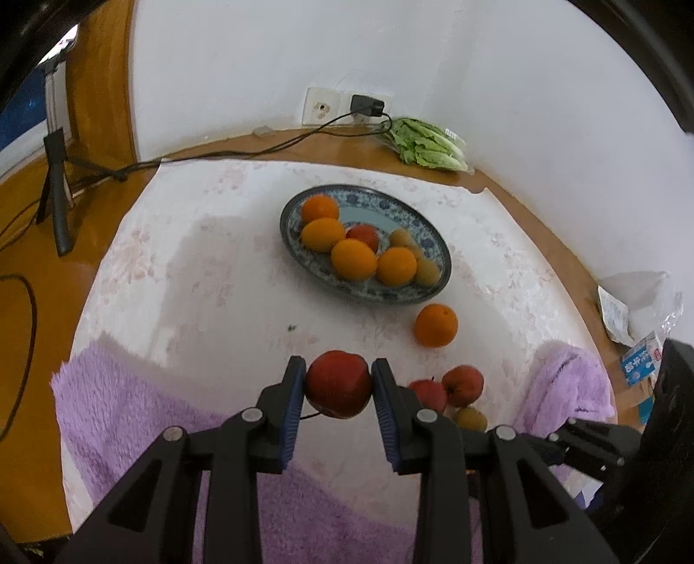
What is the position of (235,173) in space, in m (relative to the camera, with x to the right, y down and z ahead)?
(-0.135, -0.166, 0.312)

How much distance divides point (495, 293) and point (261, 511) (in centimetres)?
30.9

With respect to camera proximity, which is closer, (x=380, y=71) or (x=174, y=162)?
(x=174, y=162)

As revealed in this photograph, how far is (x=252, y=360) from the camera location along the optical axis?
0.170 meters

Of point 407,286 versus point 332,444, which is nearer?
point 332,444

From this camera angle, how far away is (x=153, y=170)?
0.295m

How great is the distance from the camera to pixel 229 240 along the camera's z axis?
0.760 feet

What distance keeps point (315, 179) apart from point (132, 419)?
13.48 inches

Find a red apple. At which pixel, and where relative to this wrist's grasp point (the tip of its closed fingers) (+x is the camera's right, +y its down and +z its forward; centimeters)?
[338,386], offset (0.2, 0.2, -2.7)

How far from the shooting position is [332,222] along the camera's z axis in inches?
8.81

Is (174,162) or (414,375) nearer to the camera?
(414,375)

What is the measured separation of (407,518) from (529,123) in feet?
2.588

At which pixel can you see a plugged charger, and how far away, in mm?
[367, 105], 458 mm

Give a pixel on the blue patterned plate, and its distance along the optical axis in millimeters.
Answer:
[373, 298], 212 millimeters

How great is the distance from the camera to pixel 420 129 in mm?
454

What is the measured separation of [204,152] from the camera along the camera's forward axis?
0.348 metres

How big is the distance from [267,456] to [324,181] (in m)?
0.347

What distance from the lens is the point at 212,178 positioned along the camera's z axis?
29.5 cm

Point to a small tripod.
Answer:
(57,191)

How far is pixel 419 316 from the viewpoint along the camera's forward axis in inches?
7.94

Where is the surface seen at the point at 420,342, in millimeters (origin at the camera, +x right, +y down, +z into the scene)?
(70, 38, 209)
